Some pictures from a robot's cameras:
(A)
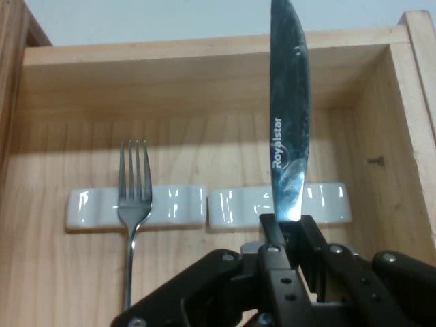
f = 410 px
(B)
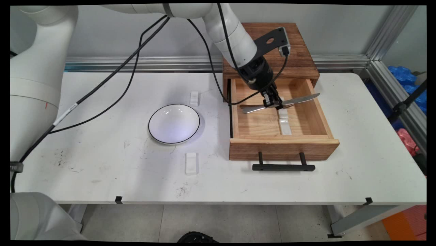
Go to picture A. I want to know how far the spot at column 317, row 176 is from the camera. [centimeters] 35.8 cm
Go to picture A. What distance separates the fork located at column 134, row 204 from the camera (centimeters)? 34.1 cm
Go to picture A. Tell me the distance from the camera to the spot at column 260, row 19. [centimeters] 43.5 cm
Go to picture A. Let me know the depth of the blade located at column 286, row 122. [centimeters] 17.5 cm
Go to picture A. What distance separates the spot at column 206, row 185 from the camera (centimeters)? 35.9 cm
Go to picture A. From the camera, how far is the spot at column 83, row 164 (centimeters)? 37.2 cm
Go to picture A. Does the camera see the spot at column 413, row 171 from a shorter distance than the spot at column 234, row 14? yes
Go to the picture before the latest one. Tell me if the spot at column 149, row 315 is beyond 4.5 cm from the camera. yes
